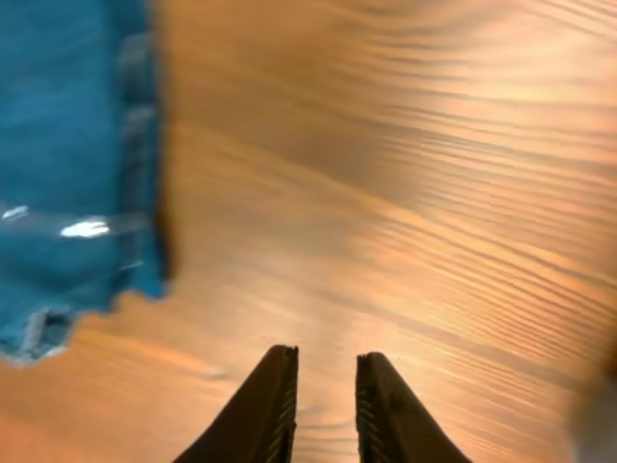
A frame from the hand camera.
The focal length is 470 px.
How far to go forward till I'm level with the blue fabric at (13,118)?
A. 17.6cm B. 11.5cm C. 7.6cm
A
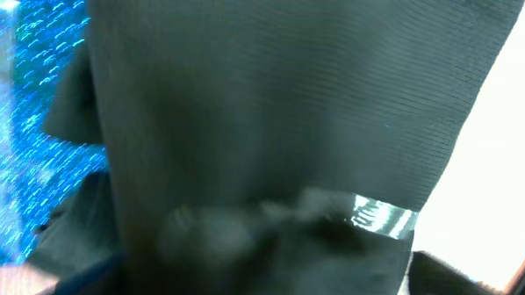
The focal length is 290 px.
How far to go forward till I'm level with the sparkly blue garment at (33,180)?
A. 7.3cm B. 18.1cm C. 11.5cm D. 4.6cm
A
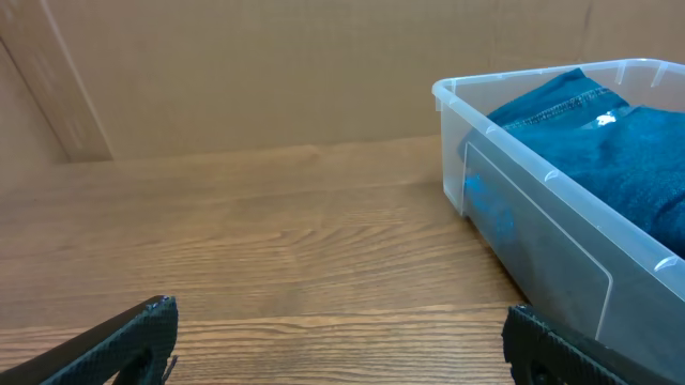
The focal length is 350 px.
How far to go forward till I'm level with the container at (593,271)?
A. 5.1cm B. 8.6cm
B
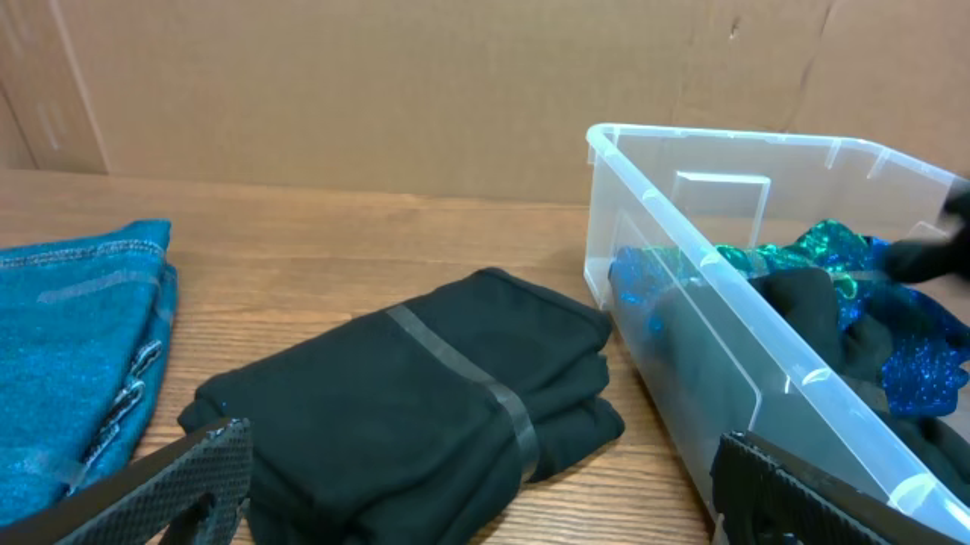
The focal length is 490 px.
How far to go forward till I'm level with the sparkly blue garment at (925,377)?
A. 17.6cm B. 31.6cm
A
